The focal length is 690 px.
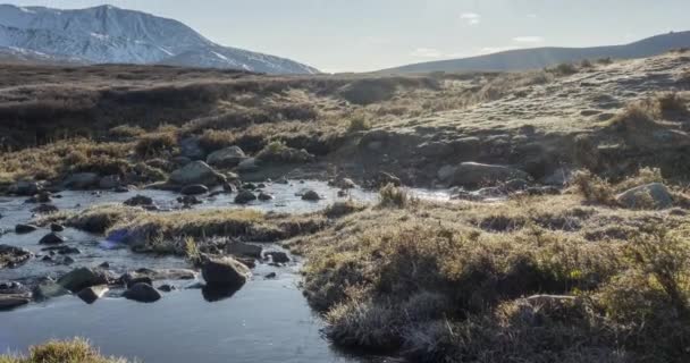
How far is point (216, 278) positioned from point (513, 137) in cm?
1897

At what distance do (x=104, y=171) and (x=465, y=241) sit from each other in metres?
24.6

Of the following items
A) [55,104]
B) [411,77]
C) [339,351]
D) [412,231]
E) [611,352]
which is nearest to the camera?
[611,352]

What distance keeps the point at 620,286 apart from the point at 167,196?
21325 millimetres

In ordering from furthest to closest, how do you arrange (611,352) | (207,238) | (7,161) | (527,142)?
(7,161) → (527,142) → (207,238) → (611,352)

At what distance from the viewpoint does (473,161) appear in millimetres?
30109

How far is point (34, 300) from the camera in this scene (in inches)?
576

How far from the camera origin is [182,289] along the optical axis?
1539 centimetres

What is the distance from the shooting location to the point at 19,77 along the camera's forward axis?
237 feet

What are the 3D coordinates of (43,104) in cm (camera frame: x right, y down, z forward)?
(-1994, -507, 4566)

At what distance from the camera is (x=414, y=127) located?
118 feet

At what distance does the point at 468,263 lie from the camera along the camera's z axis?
1277 centimetres

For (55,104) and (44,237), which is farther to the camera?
(55,104)

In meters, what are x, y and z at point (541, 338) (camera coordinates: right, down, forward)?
(2.96, 2.37, 10.38)

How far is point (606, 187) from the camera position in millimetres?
18781

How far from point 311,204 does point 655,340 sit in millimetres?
16597

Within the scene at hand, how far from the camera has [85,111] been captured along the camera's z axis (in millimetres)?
47156

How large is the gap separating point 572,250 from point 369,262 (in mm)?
4213

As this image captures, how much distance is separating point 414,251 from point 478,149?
711 inches

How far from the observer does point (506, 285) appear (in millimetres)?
12305

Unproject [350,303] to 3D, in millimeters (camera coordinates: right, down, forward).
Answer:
(96, 2301, 13016)

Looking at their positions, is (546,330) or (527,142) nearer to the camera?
(546,330)
